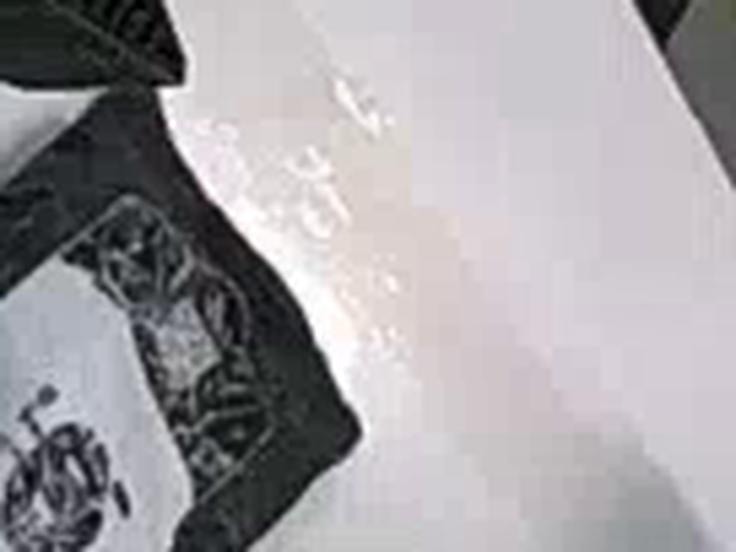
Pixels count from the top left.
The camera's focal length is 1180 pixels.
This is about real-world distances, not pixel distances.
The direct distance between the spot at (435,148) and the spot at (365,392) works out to 8 cm.
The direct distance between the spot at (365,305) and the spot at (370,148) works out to 4 cm.
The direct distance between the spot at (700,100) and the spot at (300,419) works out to 202 cm.
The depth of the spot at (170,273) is 24 cm.
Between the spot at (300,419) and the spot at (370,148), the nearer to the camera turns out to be the spot at (300,419).
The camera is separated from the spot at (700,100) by 214 cm.
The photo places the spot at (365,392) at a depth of 30 cm.
